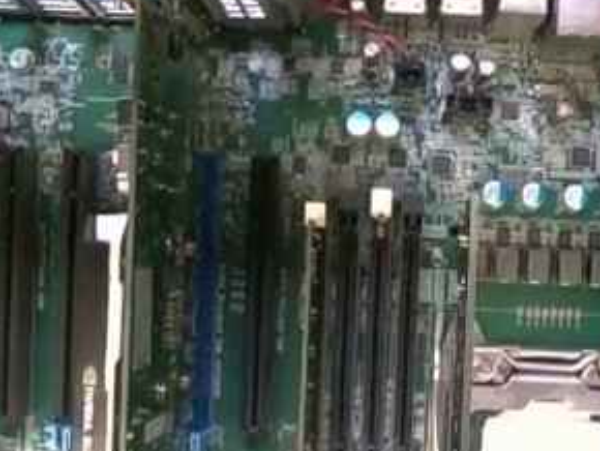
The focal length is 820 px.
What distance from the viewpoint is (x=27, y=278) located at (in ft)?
0.917

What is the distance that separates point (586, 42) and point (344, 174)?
8.7 centimetres

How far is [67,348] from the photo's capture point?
10.75 inches

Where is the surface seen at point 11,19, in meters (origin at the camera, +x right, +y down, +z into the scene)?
(-0.095, -0.068, 0.291)

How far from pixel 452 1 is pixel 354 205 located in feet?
0.232

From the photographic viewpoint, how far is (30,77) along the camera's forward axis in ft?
0.947

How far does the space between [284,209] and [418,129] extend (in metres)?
0.052

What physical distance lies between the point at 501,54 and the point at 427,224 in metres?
0.061

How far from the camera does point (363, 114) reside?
265 millimetres

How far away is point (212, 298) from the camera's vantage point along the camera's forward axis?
0.907ft

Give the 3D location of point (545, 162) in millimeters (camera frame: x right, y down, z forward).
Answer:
(82, -21, 267)

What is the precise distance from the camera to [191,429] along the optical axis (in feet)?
0.854

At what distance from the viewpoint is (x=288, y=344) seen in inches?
10.69

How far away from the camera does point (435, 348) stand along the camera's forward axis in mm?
261

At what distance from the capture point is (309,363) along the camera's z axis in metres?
0.255

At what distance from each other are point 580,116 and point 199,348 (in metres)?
0.147

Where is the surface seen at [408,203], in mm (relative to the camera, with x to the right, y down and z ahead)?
(33, -6, 248)

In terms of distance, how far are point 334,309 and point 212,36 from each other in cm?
9.8
